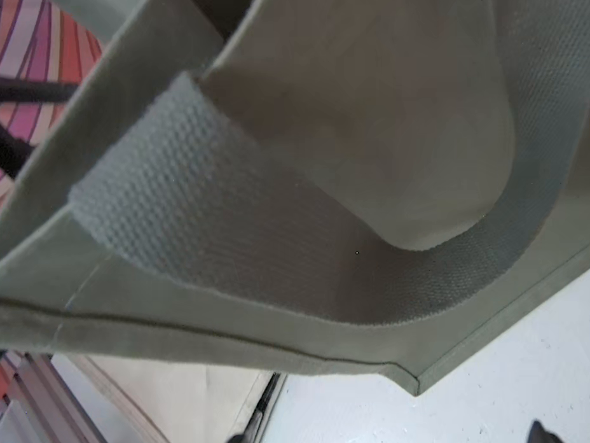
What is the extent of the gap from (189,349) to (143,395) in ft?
1.269

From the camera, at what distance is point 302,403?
409 mm

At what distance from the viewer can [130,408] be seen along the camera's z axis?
50.6cm

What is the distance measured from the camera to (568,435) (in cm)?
26.4

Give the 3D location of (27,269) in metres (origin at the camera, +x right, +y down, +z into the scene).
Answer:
(-0.063, 0.011, 0.124)

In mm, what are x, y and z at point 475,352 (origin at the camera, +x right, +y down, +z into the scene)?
(144, 98, 319)

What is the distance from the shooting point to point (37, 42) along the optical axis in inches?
23.68

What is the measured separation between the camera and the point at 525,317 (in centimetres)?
30.1

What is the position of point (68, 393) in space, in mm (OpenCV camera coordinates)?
(-274, 203, 630)

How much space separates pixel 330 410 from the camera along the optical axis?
1.276 ft

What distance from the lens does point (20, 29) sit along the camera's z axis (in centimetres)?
58.7

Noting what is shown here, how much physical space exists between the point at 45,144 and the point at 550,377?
12.46 inches

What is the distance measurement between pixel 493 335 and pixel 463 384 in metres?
0.044

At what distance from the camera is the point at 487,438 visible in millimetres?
299

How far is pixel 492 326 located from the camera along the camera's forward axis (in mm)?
314
